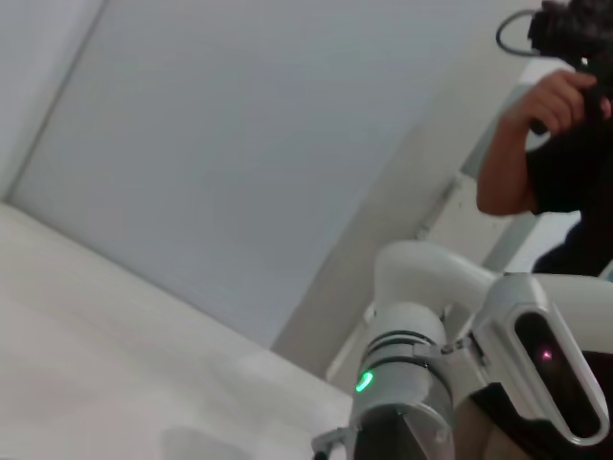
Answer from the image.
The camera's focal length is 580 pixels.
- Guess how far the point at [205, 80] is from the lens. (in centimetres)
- approx. 69 centimetres
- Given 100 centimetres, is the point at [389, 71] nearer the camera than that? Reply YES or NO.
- YES
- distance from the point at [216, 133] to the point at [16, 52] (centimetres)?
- approx. 22 centimetres
